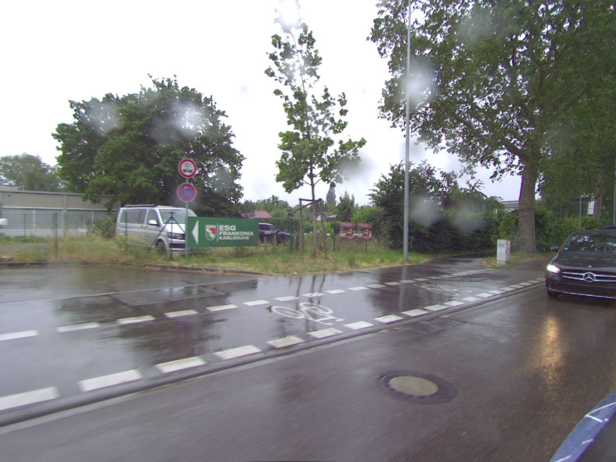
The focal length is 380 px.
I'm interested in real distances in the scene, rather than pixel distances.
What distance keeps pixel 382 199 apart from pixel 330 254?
7.85 metres

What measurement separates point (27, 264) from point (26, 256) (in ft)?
2.17

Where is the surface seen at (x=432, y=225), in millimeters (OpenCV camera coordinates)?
(6951, -287, 21713)

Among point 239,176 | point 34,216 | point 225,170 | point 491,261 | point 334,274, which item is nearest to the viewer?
point 334,274

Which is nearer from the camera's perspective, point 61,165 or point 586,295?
point 586,295

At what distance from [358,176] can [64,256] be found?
10260 millimetres

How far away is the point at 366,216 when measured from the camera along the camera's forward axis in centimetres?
2701

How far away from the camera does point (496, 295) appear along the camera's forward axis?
342 inches

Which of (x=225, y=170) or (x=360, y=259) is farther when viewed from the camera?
(x=225, y=170)

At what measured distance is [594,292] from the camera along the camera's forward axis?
8.02 metres

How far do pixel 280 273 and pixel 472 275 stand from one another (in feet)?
19.6

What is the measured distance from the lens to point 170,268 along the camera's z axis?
37.2 feet

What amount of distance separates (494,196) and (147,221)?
53.6 meters

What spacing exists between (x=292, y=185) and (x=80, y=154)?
4229cm

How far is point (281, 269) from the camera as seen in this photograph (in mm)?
10970

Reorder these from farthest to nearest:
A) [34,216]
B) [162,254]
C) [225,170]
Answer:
1. [225,170]
2. [34,216]
3. [162,254]

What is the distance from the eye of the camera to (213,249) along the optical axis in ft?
42.7

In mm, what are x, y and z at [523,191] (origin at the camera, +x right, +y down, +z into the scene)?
(11111, -1962, 20239)

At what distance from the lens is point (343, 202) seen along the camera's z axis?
141 feet

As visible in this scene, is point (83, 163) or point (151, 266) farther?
point (83, 163)

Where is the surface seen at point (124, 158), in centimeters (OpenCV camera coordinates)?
(-1631, -617, 3331)

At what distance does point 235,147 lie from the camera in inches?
1591

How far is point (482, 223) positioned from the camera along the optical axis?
2676 cm
